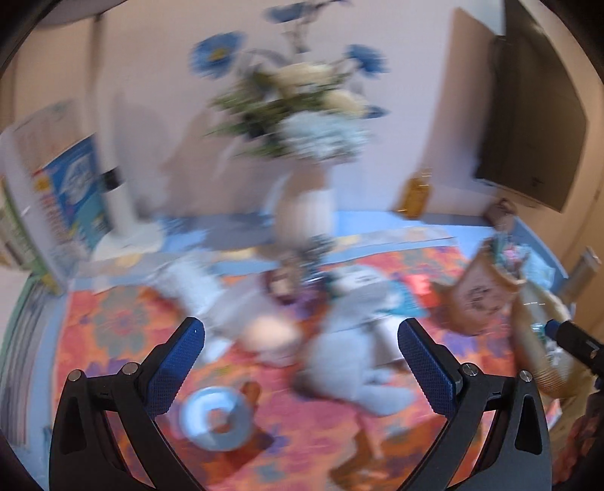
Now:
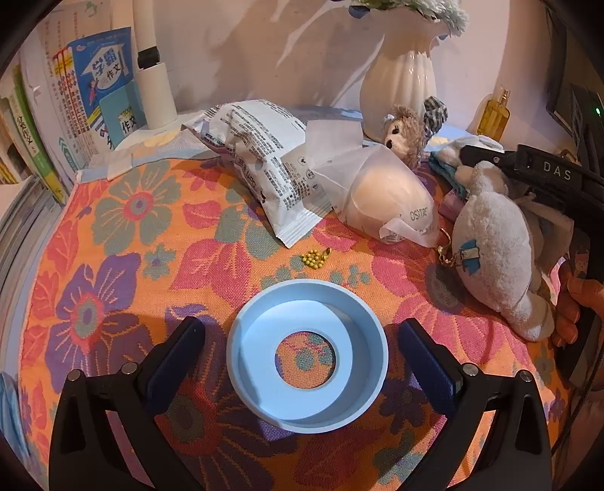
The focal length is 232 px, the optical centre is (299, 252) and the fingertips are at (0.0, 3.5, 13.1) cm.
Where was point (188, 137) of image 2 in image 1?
[150, 264]
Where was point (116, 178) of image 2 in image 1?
[101, 293]
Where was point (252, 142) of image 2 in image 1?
[187, 302]
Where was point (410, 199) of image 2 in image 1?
[274, 340]
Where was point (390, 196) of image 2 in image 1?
[261, 340]
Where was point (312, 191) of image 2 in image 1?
[222, 330]
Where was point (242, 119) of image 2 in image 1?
[181, 282]
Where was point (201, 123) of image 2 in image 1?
[154, 279]
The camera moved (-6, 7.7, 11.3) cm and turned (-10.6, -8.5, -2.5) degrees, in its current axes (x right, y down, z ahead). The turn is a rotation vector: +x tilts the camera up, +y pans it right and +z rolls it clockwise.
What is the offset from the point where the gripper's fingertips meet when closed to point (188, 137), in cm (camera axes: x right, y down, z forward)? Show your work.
Same point in image 1: (150, 264)
Lens distortion: too large to triangulate
Depth by eye ≈ 22.0 cm
Right of the camera ≈ -12.7 cm
Down from the camera ≈ -13.2 cm
Offset = (right, down, depth) - fingertips = (-12.7, -13.2, 22.0) - (0.0, 3.5, 13.1) = (-12.7, -16.7, 8.9) cm
If I closed now, would that point be between the fingertips? no
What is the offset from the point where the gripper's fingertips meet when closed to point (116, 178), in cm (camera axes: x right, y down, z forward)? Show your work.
Same point in image 1: (101, 293)
Lens distortion: too large to triangulate
Depth by eye ≈ 17.8 cm
Right of the camera ≈ -19.2 cm
Down from the camera ≈ -7.8 cm
Offset = (right, down, depth) - fingertips = (-19.2, -7.8, 17.8) - (0.0, 3.5, 13.1) = (-19.2, -11.3, 4.7) cm
If I closed now, would that point be between the fingertips? no
